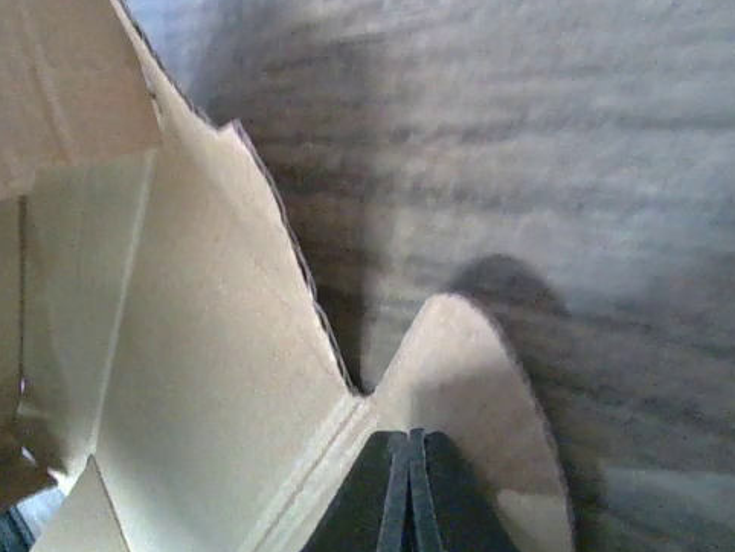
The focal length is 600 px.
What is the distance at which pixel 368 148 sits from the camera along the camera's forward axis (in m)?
0.102

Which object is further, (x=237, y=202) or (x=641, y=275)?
(x=237, y=202)

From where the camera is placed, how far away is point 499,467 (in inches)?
3.49

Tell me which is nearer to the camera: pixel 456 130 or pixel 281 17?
pixel 456 130

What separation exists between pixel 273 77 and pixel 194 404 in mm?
97

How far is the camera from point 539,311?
0.081 meters

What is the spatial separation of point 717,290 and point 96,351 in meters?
0.216

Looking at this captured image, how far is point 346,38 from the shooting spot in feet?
0.336

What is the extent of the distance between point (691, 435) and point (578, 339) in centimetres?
1.7

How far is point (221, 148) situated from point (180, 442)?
0.346ft

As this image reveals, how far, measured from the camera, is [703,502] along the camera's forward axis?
6.8cm

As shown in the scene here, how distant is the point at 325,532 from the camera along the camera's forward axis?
0.064m

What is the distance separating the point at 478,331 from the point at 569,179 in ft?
0.086

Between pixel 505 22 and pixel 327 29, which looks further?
pixel 327 29

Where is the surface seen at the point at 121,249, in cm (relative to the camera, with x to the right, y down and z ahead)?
(-7.8, -0.9, 19.2)

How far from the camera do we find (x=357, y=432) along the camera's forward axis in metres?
0.114

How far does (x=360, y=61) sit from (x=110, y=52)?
54mm

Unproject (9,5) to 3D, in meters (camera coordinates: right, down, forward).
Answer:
(-0.065, -0.049, 0.108)

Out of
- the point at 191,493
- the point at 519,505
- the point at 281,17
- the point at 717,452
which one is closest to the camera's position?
the point at 717,452

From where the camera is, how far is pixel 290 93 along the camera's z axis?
0.117 m

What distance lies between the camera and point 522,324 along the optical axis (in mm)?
84

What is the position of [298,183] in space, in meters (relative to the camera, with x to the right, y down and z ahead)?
(-0.014, -0.019, 0.120)

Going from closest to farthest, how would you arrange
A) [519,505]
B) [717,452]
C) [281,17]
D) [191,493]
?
[717,452], [519,505], [281,17], [191,493]
